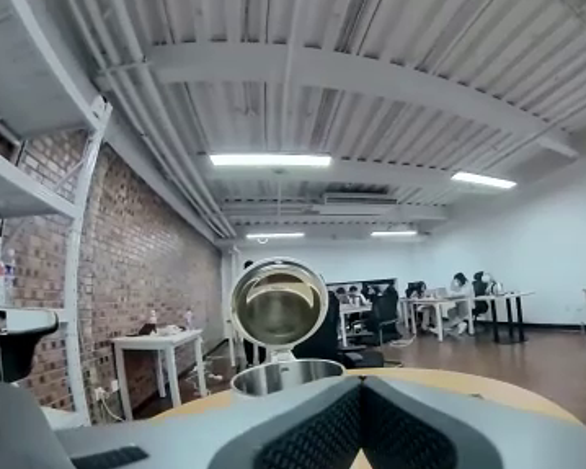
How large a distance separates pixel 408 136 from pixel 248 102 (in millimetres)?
1854

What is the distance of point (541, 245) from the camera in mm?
2491

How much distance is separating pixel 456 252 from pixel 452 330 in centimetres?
169.8

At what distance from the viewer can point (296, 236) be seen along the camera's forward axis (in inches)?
195.02

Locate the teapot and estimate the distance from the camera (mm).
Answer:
[281,327], 323 mm

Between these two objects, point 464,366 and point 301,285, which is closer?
point 301,285

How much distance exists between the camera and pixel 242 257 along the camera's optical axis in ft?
17.159

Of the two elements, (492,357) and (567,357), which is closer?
(567,357)

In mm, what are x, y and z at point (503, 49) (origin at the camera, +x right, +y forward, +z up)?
(1594, 1317, 1646)

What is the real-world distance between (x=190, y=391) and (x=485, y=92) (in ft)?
14.691

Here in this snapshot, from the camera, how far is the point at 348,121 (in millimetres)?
2565

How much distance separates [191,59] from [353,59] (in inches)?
47.56

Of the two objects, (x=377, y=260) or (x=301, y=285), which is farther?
(x=377, y=260)

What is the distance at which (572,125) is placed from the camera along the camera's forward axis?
173.1 cm

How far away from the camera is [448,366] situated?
2.143 metres

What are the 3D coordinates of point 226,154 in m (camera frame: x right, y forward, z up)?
(-0.620, 2.283, 0.717)

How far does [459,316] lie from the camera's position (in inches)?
139.22

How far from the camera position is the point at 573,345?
4.813ft
